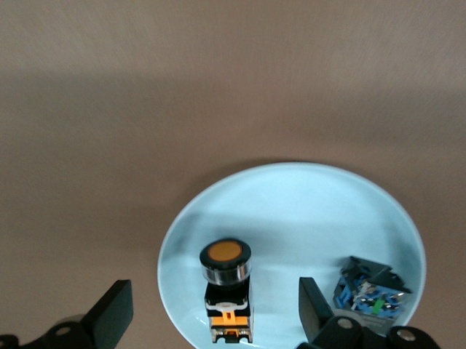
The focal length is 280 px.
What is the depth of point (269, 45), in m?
0.162
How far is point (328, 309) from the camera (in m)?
0.117
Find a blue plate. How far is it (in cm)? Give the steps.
Pixel: (304, 216)
Endpoints: (158, 283), (415, 227)
Size in pixels = sqrt((415 - 158)^2 + (283 - 227)^2) = 263 px
Physical size: about 17.7 cm
Depth = focal length * physical size / size in pixels = 280 * 17.7 / 263 = 18.8 cm
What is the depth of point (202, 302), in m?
0.223
